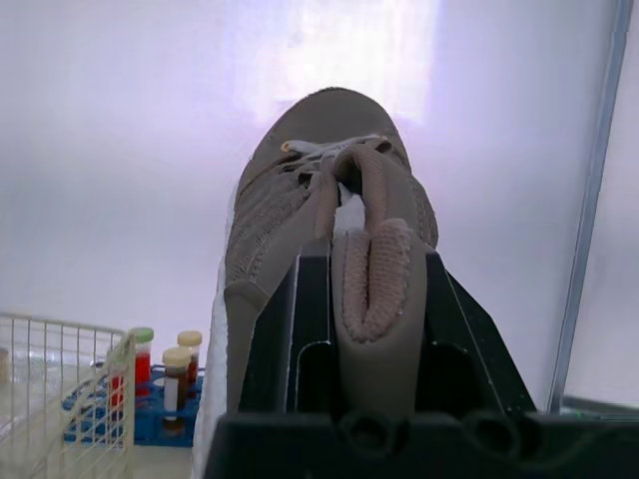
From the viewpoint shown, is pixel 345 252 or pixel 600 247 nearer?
pixel 345 252

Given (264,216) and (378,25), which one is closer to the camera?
(264,216)

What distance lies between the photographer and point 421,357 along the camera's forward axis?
2.40 inches

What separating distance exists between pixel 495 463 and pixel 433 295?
26mm

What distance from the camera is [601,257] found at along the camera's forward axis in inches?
28.94

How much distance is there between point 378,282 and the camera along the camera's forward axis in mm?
65

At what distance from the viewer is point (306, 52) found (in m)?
0.752

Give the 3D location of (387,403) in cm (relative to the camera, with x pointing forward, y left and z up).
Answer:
(6.1, -1.1, -2.6)

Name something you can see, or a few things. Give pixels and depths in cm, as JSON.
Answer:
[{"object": "large grey-brown shoe", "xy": [329, 201], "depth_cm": 10.0}]

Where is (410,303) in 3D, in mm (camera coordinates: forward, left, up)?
(62, -14, -10)

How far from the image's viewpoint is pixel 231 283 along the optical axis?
4.37 inches

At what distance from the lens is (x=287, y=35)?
0.752 meters

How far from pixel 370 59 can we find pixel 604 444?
794 millimetres

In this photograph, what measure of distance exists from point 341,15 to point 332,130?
2.277 ft

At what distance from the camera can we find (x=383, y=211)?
0.266ft

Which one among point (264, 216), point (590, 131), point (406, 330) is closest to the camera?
point (406, 330)

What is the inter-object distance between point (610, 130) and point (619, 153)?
4.6cm

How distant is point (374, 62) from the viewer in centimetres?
74.5
